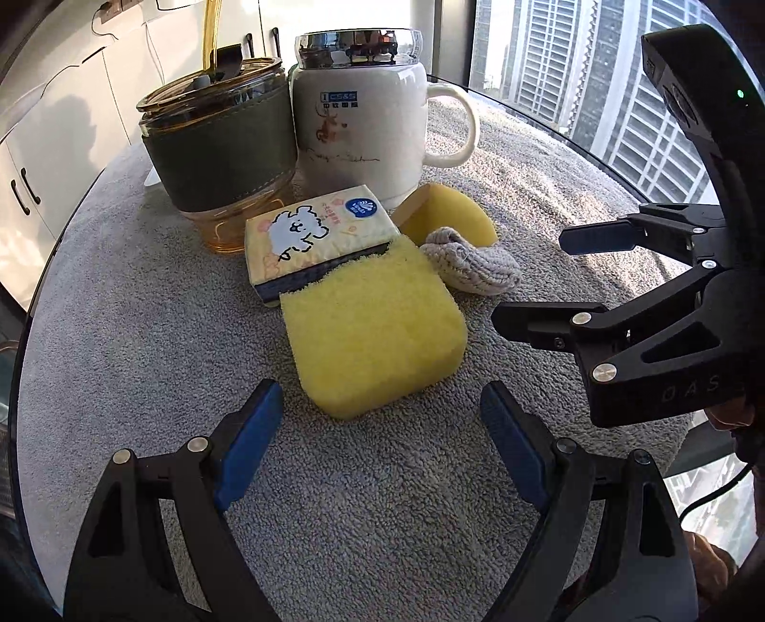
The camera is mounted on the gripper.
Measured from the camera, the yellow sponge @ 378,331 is 11 cm away.
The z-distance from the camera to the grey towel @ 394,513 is 9 cm.
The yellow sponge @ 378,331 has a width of 7 cm.
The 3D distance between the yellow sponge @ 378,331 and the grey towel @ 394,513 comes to 7 cm.
